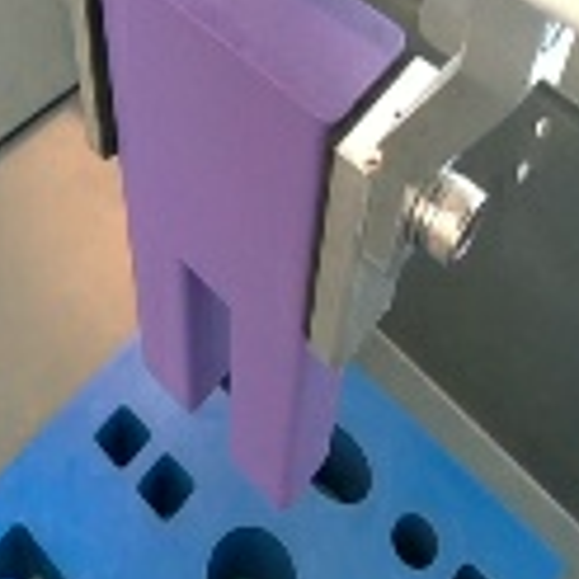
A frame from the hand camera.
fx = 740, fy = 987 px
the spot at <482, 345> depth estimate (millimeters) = 449
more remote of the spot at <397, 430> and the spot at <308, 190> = spot at <397, 430>
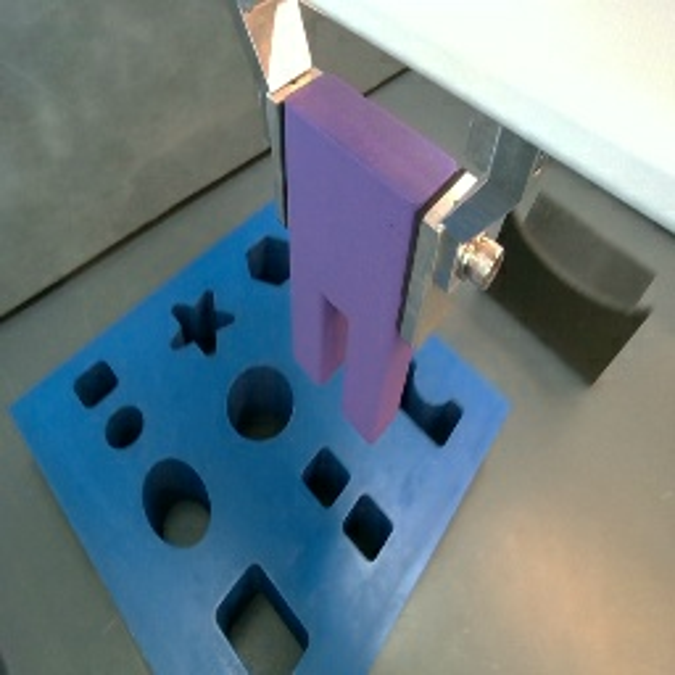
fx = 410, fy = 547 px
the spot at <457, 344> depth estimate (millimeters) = 369
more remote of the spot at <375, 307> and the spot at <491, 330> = spot at <491, 330>
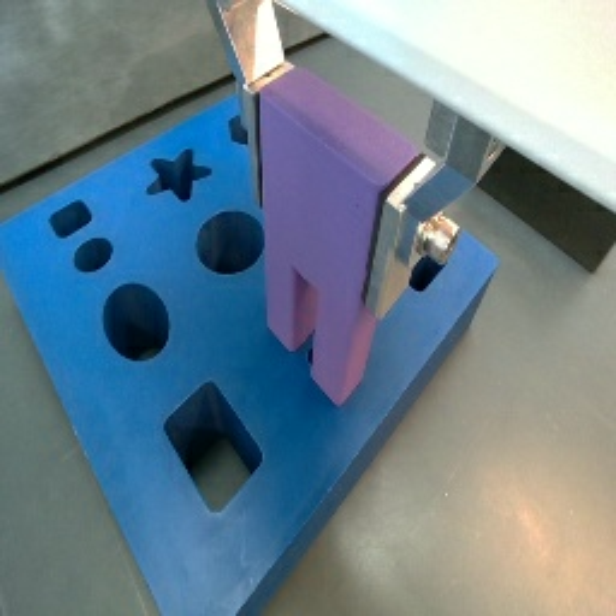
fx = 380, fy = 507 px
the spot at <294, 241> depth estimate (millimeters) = 151
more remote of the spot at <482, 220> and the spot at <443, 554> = spot at <482, 220>
